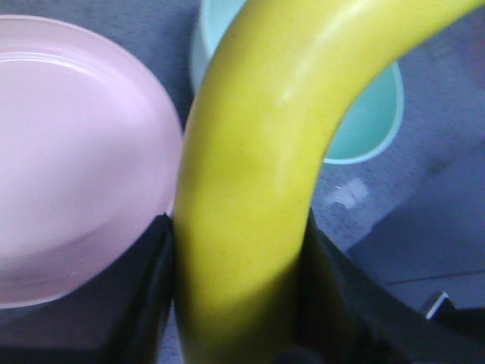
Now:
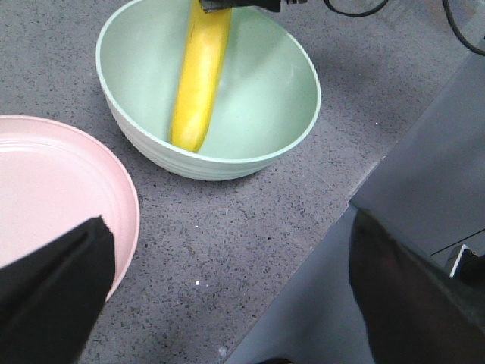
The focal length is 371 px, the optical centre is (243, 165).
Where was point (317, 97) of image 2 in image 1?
[396, 118]
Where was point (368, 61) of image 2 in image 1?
[424, 91]
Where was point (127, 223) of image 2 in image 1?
[164, 186]
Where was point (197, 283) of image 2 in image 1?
hidden
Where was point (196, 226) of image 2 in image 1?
hidden
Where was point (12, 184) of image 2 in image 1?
[51, 105]
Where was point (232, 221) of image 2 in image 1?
hidden
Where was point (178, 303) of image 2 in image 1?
hidden
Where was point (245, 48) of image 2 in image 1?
hidden
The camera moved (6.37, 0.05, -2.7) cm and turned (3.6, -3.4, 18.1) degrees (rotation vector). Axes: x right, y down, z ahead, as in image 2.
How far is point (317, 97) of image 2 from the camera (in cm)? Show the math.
Match in image 1: (396, 118)
Lens distortion: small
With the camera's turn undone = (396, 118) rotated by (-3.6, 3.4, -18.1) degrees = (401, 91)
Parallax in x = 401 - 317 = 84 px
Pixels from centre = 401 - 243 = 158 px
Depth = (focal length · move right - pixels from centre · move ahead) / parallax = (371 · 6.37 - 158 · (-2.7)) / 84 = (2363.27 - (-426.6)) / 84 = 2789.87 / 84 = 33.2 cm
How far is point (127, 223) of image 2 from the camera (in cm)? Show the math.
Match in image 1: (164, 186)
Lens distortion: small
With the camera's turn undone = (164, 186) rotated by (-3.6, 3.4, -18.1) degrees = (200, 229)
Parallax in x = 200 - 127 = 73 px
Pixels from centre = 200 - 243 = -43 px
Depth = (focal length · move right - pixels from centre · move ahead) / parallax = (371 · 6.37 - (-43) · (-2.7)) / 73 = (2363.27 - 116.1) / 73 = 2247.17 / 73 = 30.8 cm
